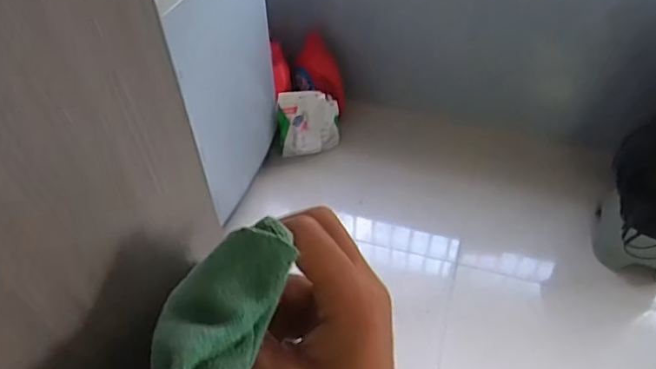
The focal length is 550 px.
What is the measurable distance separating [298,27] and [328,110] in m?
0.303

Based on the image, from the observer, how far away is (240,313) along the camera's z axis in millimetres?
209

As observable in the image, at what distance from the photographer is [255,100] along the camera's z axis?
1.676 meters

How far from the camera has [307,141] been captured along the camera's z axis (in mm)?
1866

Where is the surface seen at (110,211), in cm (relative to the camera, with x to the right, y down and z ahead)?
(-8.2, 1.0, 21.9)

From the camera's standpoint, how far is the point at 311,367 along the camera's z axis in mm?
224

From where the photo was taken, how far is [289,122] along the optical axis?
1.831 metres

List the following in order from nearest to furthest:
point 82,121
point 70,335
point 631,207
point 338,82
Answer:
point 82,121 → point 70,335 → point 631,207 → point 338,82

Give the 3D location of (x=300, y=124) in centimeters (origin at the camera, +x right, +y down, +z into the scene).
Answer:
(-8.7, -19.8, 183.2)

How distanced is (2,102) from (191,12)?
1.293 meters

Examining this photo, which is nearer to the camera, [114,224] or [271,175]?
[114,224]

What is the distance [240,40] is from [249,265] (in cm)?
137.1

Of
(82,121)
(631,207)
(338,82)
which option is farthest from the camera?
(338,82)

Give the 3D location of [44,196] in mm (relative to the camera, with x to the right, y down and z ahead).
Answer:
(-88, 4, 182)

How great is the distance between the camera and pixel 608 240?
1727 millimetres

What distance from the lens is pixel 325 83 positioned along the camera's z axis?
199.2cm

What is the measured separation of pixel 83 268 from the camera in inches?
8.33

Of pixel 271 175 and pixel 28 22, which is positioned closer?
pixel 28 22

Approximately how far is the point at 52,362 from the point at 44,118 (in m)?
0.090

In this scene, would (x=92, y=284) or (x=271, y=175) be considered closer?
(x=92, y=284)

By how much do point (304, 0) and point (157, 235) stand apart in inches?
66.00

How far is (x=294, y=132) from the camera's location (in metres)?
1.844

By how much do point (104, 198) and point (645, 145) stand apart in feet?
5.058
